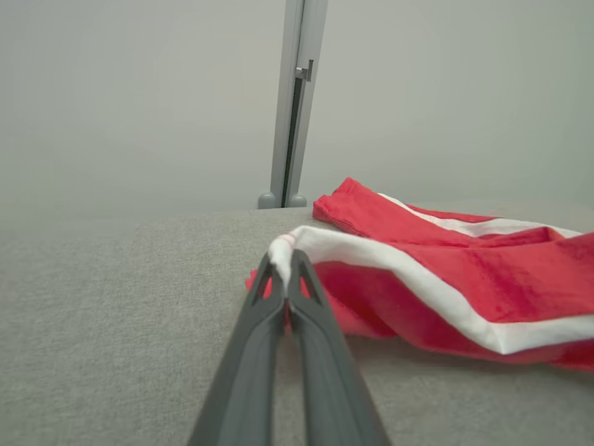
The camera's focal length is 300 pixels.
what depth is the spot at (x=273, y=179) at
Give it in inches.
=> The spot at (x=273, y=179) sits about 26.1 inches away.
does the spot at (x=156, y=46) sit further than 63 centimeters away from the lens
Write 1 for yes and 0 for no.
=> 0
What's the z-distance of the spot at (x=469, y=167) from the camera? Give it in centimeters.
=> 76.4 centimeters.
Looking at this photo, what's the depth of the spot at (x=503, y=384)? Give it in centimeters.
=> Approximately 17.3 centimeters.
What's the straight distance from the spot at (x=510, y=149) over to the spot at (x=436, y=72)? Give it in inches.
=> My estimate is 12.6 inches.
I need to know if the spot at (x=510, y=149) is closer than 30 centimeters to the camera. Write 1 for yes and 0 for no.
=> 0
